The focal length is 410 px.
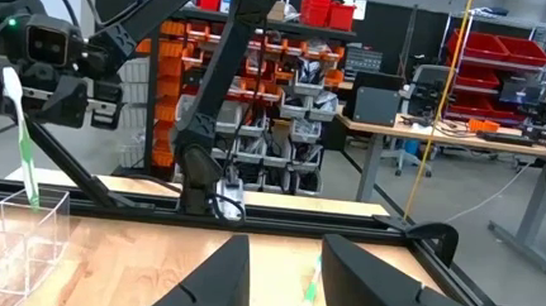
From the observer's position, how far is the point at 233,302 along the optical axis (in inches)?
2.72

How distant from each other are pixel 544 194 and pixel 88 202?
9.418ft

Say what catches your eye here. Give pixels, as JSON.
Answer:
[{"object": "brush", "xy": [25, 142]}, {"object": "clear plastic cup", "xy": [0, 256]}]

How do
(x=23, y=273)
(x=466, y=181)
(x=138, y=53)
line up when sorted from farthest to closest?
(x=466, y=181), (x=138, y=53), (x=23, y=273)

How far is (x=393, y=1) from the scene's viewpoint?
4955 millimetres

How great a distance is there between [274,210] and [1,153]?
9.891 feet

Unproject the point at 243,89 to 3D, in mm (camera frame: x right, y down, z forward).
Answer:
(-166, -350, 2281)

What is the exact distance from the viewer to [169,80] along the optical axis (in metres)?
2.534

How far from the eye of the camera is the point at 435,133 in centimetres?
232.9

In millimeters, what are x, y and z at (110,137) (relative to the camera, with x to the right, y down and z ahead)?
(-1427, -139, 3511)

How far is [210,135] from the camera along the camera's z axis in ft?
2.048

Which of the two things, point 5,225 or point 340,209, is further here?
point 340,209

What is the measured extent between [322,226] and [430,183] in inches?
137.69

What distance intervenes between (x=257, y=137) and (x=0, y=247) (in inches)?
73.75

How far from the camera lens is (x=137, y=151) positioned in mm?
2799

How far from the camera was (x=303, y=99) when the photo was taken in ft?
7.411

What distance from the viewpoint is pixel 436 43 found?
16.499ft

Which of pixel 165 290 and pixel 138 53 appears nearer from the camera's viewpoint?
pixel 165 290
